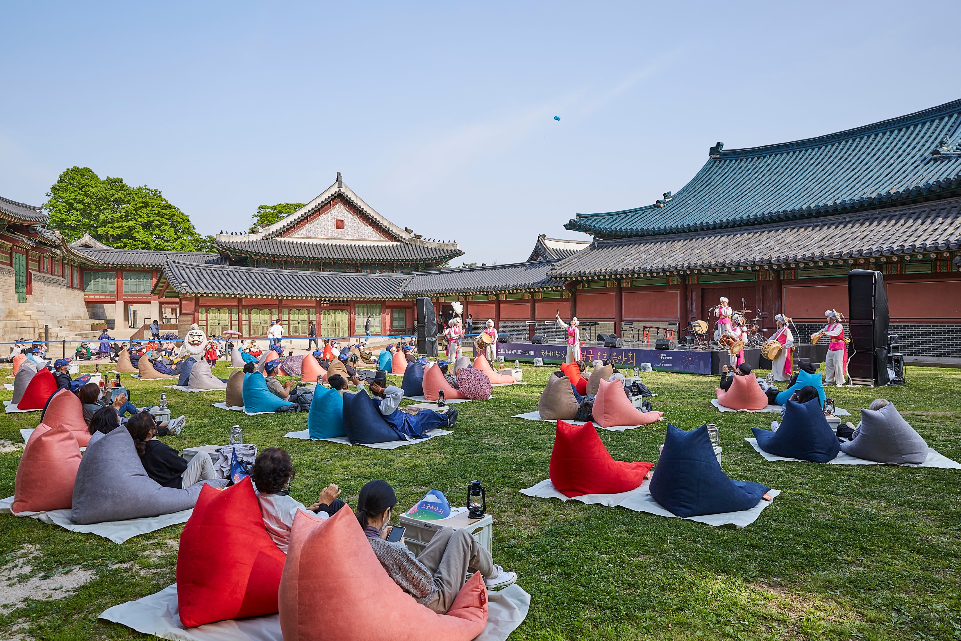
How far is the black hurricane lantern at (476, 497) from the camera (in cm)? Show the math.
Endpoints: (476, 480), (476, 518)
True size: about 25.7 cm
Size in the image = 518 - 480 = 38 px
Focal length: about 560 px
Depth = focal length * true size / size in the image = 560 * 25.7 / 38 = 378.7 cm
